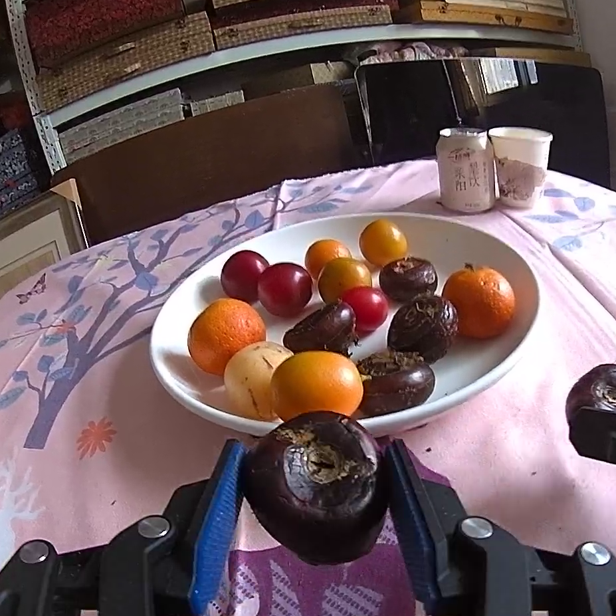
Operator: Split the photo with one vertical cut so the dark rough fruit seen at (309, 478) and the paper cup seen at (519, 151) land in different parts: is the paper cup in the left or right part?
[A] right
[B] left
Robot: A
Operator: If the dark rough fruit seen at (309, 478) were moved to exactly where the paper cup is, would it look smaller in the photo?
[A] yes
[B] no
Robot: A
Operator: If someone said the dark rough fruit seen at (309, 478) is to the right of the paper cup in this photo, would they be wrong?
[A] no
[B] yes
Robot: B
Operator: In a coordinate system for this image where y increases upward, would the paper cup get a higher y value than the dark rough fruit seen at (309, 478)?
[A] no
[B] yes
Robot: B
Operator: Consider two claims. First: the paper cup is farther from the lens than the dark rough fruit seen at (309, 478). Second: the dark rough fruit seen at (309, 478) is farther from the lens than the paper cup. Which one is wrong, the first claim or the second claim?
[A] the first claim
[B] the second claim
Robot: B
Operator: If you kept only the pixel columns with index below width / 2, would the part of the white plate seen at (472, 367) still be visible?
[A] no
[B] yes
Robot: A
